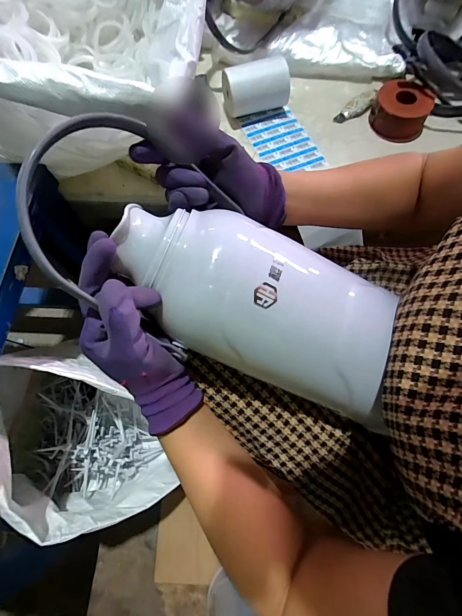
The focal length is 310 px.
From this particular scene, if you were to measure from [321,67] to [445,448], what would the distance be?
733 mm

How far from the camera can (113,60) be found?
48.7 centimetres

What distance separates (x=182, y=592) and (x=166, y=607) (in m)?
0.048

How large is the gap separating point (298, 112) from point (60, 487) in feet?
3.113

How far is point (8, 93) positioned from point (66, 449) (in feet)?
2.007

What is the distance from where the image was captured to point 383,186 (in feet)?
1.268

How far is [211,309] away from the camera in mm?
299

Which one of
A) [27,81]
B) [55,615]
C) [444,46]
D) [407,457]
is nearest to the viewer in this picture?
[407,457]

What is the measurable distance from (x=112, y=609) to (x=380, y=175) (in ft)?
3.335

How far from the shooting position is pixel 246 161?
32.6 centimetres

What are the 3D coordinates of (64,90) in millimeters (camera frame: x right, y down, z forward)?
(-197, -257, 368)

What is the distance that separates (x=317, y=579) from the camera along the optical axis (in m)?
0.246

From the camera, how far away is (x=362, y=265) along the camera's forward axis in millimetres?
442

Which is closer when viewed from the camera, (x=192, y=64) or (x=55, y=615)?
(x=192, y=64)

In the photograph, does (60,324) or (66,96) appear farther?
(60,324)

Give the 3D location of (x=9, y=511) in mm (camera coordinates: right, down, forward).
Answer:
(-318, 291, 446)

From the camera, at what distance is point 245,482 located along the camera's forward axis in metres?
0.300

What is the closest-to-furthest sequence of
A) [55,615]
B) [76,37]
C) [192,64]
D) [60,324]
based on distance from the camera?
1. [192,64]
2. [76,37]
3. [55,615]
4. [60,324]

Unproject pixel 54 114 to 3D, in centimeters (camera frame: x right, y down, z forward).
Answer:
(-22.2, -24.4, 39.2)

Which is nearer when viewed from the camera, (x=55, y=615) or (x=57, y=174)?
(x=57, y=174)

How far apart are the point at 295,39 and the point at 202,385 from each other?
2.310 feet

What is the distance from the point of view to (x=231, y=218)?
1.021ft

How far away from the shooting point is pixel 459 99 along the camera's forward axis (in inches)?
23.75
